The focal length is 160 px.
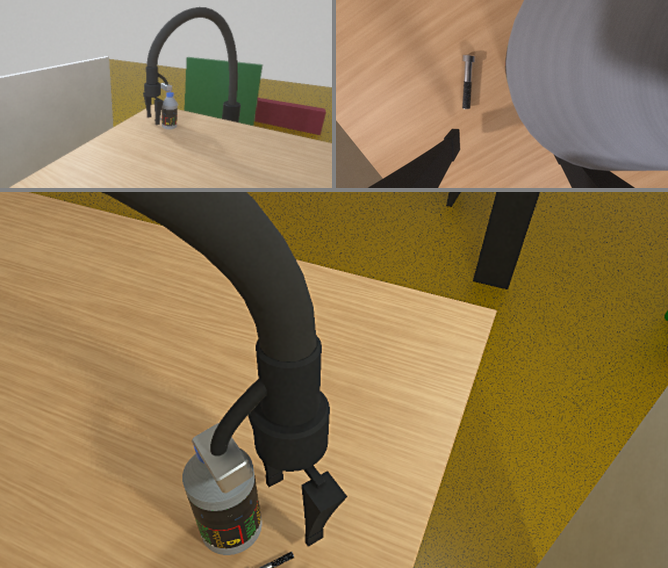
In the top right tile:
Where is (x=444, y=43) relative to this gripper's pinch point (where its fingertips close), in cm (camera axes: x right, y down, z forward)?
(-5.5, -8.5, 1.0)

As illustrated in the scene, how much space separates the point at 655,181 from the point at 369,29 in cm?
31.3

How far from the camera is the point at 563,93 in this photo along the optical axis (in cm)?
3.3

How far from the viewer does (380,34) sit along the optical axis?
14.7 cm

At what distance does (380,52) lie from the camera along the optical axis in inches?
5.91

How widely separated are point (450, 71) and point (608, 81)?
0.143 m

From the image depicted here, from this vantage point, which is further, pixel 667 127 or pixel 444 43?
pixel 444 43

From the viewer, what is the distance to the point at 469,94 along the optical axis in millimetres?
147

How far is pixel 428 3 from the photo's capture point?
0.142 metres

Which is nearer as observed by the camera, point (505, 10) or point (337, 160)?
point (505, 10)

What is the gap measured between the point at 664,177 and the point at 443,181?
0.226 m

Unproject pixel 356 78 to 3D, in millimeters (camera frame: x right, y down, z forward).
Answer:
(-137, -14, 154)

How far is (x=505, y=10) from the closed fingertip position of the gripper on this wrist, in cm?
11.1

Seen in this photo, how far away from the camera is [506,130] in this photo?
0.527 ft

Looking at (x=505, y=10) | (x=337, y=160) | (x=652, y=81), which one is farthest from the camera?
(x=337, y=160)

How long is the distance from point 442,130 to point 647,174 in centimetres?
21.1

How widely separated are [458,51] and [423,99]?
2.27 inches

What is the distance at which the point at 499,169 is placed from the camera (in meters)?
0.168

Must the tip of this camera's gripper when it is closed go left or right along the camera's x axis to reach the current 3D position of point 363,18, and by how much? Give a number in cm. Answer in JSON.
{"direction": "left", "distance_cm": 12.6}

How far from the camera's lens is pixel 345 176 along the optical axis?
16.21 inches

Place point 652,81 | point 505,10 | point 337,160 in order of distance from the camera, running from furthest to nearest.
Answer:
point 337,160, point 505,10, point 652,81

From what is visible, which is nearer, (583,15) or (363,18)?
(583,15)

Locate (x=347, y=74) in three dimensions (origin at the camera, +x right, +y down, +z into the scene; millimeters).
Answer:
(-145, -18, 154)

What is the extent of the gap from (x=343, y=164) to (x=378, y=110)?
422mm

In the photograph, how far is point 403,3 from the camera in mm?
143

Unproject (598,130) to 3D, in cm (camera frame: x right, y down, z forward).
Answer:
(1.8, 0.7, 3.1)

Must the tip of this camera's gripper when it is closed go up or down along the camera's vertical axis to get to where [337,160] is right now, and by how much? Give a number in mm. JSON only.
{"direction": "down", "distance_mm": 127}
